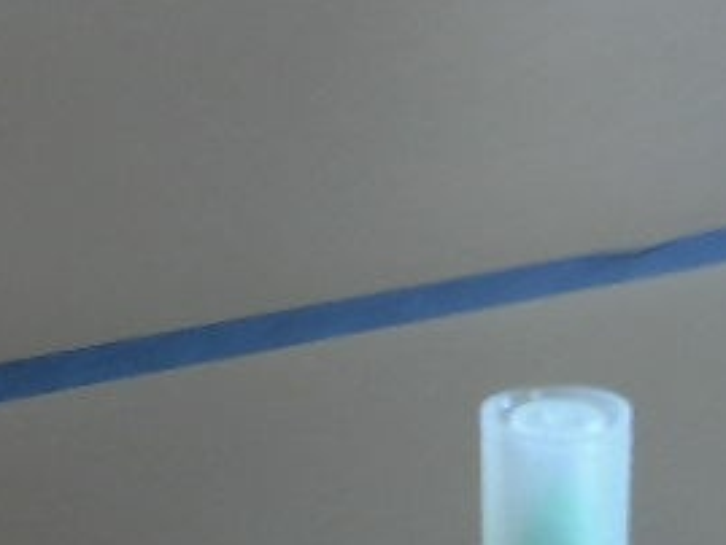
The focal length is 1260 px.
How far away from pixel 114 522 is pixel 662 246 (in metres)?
0.16

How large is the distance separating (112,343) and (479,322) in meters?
0.09

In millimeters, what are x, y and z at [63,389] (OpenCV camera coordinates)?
(-72, 28, 310)

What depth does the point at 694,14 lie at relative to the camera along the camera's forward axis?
1.107 ft

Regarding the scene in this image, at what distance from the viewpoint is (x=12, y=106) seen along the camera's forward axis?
31.3 centimetres

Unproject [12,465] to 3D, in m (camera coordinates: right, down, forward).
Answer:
(-0.083, 0.046, 0.307)

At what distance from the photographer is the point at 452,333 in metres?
0.32

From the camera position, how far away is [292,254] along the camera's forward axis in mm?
319

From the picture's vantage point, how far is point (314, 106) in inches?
12.71

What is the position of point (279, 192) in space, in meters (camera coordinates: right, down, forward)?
(-0.021, -0.020, 0.320)

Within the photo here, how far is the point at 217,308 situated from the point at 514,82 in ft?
0.32

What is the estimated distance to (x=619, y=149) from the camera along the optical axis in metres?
0.33

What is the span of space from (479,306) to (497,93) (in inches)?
2.23

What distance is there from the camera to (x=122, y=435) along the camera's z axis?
31.1cm

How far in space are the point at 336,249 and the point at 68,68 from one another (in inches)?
3.12

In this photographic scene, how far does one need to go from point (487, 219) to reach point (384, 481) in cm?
7.2

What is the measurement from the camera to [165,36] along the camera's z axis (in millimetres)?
319

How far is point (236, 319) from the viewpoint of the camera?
31.6 cm
